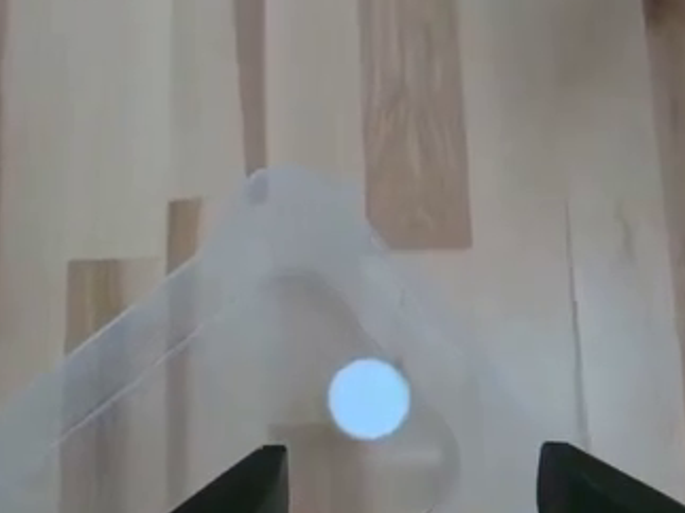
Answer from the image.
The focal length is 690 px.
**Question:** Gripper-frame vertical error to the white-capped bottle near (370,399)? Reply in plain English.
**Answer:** For the arm to point straight at the white-capped bottle near (370,399), its up/down shift in the gripper's frame is 1.6 inches down.

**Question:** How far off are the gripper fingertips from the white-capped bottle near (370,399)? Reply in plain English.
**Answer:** The white-capped bottle near (370,399) sits 4.6 inches from the gripper's fingertips.

